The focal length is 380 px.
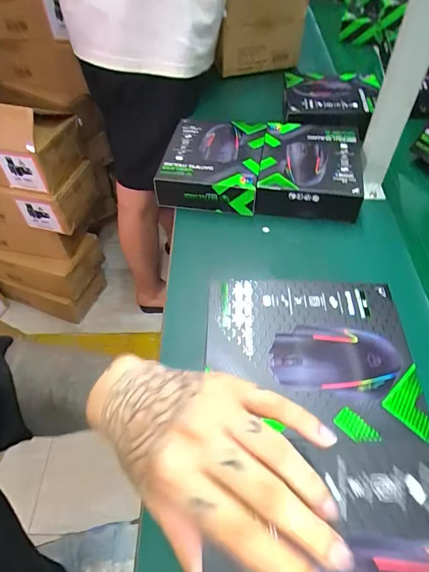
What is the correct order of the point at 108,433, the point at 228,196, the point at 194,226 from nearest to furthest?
the point at 108,433 < the point at 228,196 < the point at 194,226

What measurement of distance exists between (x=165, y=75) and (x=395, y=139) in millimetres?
420

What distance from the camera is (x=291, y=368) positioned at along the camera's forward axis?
1.094ft

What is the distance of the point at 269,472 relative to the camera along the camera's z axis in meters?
0.194

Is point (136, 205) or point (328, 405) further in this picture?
point (136, 205)

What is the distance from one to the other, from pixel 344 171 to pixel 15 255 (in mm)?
990

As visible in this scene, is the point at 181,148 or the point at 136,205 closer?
the point at 181,148

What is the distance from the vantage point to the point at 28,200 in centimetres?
99.0

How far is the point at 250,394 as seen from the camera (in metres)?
0.223

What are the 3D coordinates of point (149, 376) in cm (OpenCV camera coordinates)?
(-4.2, 5.9, 25.0)

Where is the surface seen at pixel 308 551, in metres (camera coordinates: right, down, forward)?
(0.045, 0.126, 0.181)

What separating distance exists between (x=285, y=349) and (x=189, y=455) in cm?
17.1

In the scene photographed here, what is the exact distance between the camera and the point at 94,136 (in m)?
1.082

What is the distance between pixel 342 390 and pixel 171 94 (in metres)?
0.688

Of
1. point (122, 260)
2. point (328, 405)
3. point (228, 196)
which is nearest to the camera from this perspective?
point (328, 405)

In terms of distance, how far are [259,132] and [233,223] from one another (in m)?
0.165

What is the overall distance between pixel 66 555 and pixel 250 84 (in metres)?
0.869

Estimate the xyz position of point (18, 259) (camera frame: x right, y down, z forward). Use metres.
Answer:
(-0.597, -0.081, 1.164)

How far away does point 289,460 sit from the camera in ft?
0.665

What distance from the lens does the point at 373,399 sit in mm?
315

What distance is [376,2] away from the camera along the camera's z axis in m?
0.971

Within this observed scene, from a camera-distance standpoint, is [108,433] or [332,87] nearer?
[108,433]

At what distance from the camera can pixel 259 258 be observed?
0.670 m
